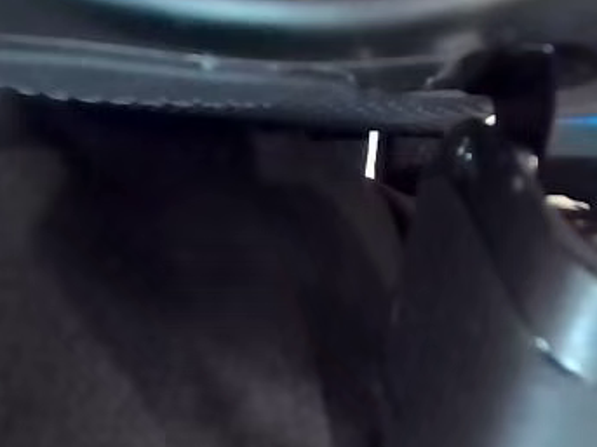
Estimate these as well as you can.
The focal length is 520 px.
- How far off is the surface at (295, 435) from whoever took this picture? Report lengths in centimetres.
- approx. 7.9 cm
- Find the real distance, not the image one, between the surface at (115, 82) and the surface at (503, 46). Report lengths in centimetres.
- approx. 4.5 cm
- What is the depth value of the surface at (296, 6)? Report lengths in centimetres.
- approx. 5.1 cm
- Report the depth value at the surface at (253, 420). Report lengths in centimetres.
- approx. 7.8 cm
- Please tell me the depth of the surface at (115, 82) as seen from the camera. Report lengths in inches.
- approx. 2.5 in
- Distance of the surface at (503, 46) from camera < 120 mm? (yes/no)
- yes
